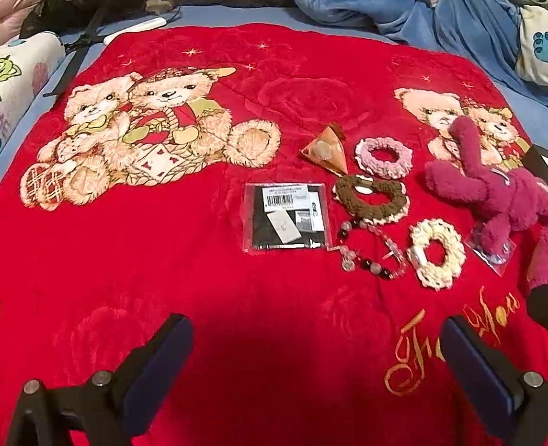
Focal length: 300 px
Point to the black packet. (x=287, y=216)
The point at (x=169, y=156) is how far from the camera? ~0.335 meters
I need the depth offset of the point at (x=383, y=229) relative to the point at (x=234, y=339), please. ~0.064 meters
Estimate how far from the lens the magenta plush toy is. ~0.263 meters
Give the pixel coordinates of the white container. no white container visible
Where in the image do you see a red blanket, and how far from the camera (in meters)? (x=133, y=266), 0.256 meters
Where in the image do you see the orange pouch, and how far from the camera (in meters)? (x=325, y=149), 0.320 meters
